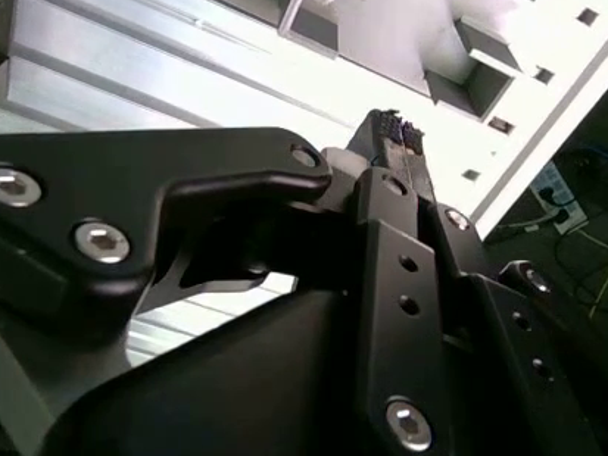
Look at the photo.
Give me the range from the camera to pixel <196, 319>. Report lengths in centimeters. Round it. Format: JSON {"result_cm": 49}
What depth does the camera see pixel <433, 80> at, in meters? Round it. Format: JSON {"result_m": 0.34}
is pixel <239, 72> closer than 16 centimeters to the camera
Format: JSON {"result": false}
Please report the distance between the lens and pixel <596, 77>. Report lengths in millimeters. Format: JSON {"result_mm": 353}
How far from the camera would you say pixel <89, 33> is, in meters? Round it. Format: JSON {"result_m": 0.35}
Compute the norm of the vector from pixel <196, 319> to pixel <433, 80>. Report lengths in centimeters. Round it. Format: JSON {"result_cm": 28}
